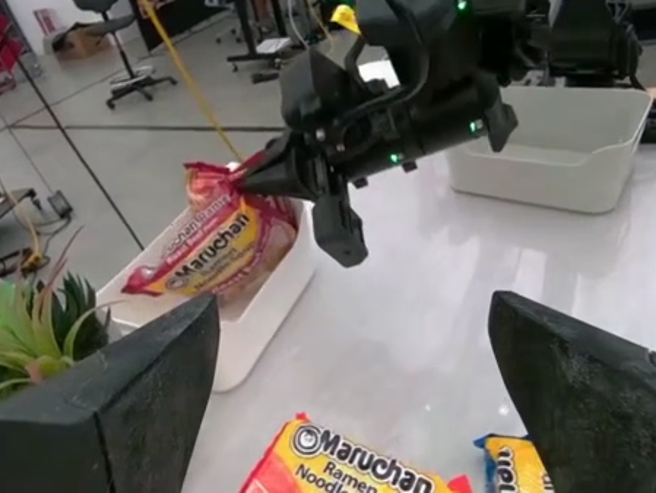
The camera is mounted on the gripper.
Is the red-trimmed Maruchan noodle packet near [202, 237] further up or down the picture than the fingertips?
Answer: Up.
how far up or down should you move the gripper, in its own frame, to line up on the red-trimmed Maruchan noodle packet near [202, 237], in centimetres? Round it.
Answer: Down by 10 cm.
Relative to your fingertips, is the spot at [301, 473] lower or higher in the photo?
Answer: Lower.
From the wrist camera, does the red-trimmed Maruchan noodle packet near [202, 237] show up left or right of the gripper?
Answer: Left.
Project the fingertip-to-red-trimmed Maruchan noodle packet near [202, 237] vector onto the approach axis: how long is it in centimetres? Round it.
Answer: Roughly 31 cm.
